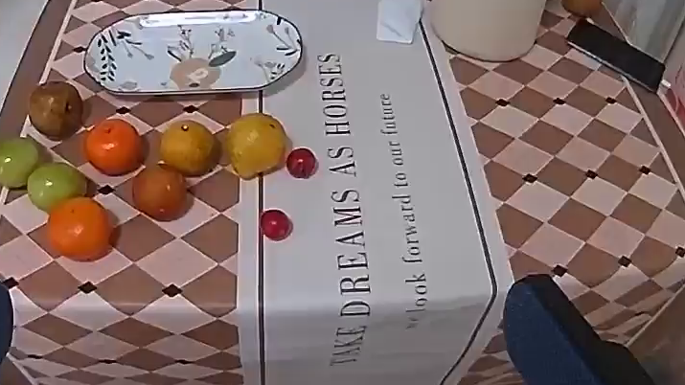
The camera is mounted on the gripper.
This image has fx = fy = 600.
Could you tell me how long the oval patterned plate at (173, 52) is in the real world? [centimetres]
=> 27.6 centimetres
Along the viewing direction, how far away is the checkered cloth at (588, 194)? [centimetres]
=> 58.7 centimetres
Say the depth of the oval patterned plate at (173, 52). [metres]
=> 0.761 metres
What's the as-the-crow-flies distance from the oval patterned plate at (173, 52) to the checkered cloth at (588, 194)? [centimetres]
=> 53.6 centimetres
